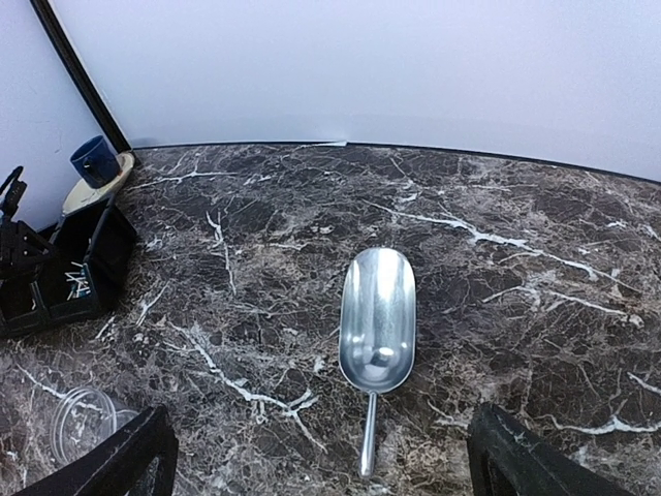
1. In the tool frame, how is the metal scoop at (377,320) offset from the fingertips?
right 4.2 cm, down 7.5 cm, forward 15.2 cm
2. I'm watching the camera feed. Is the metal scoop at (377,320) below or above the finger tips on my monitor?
above
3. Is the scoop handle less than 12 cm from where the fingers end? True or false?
false
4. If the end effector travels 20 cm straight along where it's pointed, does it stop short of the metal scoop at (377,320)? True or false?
false
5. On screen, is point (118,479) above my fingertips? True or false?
false
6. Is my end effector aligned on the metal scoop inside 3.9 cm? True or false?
false
